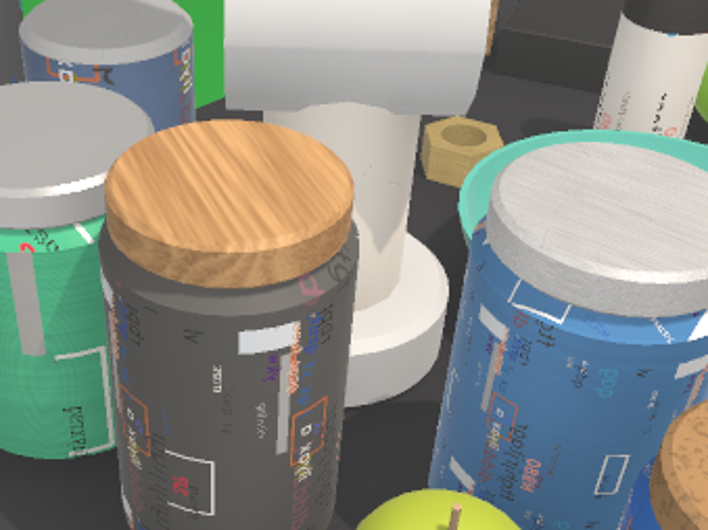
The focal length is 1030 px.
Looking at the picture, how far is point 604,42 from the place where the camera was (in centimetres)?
64.7

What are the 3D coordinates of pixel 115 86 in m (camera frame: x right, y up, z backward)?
(-0.097, 0.073, -0.417)

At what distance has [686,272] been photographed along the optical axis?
276 millimetres

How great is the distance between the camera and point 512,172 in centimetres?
31.2

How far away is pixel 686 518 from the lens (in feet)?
0.78

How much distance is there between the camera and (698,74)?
21.11 inches

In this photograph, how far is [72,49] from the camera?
0.41 metres

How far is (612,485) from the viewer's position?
31.4 cm

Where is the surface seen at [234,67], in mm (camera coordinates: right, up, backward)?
(-39, 64, -334)

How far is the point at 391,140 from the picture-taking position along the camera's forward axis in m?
0.37

